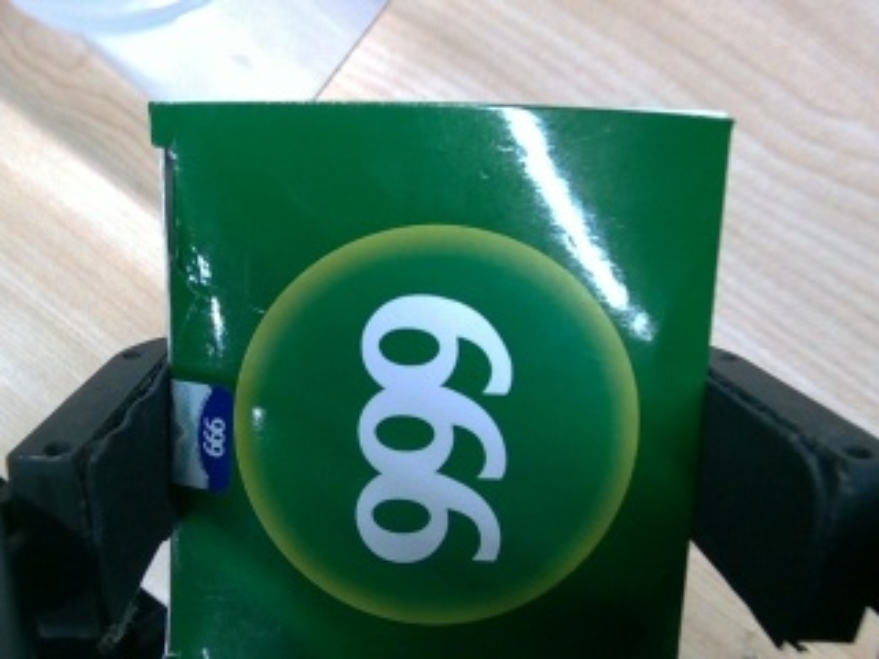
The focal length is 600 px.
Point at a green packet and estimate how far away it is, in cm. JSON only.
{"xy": [443, 259], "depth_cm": 7.7}
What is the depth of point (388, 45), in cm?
20.1
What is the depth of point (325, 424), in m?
0.080
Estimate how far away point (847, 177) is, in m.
0.192
